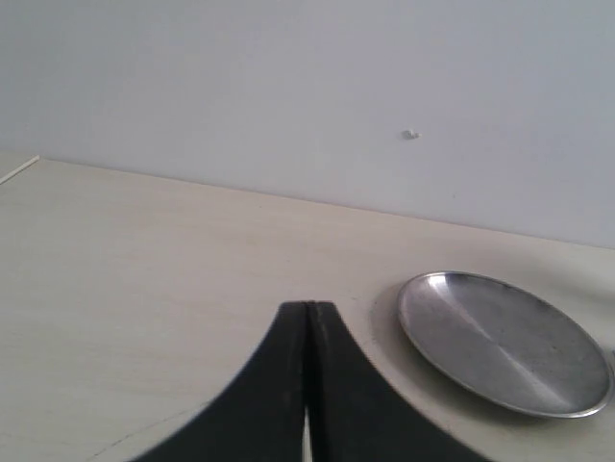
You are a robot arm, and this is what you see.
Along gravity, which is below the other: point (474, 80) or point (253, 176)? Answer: point (253, 176)
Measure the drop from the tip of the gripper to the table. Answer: around 8.4 inches
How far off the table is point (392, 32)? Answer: around 9.8 inches
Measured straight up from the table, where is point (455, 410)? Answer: around 0.0 inches
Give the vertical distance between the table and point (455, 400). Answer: around 0.0 inches
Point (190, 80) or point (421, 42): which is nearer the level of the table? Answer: point (190, 80)
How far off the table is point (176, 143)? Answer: around 2.2 inches
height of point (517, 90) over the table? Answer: around 8.1 inches
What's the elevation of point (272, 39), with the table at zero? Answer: around 8.5 inches
